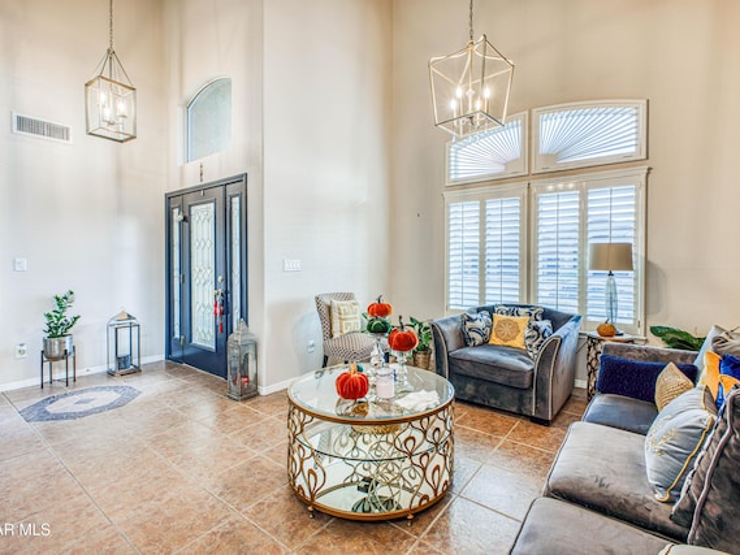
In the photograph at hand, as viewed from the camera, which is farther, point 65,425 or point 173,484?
point 65,425

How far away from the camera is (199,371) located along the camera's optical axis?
4840mm

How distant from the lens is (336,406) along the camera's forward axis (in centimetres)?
225

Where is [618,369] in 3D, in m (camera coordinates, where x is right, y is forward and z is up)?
(1.71, 2.62, -0.64)

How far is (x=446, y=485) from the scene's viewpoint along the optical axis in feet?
7.45

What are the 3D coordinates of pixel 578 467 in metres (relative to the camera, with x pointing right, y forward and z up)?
(0.91, 1.66, -0.83)

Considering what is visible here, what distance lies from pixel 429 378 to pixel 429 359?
6.96 ft

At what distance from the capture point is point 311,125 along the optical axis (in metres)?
4.43

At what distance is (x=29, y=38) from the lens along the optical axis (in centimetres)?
420

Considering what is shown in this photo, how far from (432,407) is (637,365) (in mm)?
1497

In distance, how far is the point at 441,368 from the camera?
12.4 feet

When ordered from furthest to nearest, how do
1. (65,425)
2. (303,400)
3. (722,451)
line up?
(65,425)
(303,400)
(722,451)

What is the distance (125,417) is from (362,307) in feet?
9.21

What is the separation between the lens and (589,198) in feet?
13.2

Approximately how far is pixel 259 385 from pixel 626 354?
332cm

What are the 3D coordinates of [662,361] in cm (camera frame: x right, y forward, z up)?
(198, 256, -57)

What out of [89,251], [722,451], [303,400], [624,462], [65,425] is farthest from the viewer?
[89,251]

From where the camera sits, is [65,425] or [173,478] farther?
[65,425]

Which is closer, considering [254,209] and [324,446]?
[324,446]

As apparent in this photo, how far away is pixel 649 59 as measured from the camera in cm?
374

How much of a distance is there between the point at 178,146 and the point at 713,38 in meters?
5.92

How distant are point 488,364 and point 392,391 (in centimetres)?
144

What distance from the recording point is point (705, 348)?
2273mm
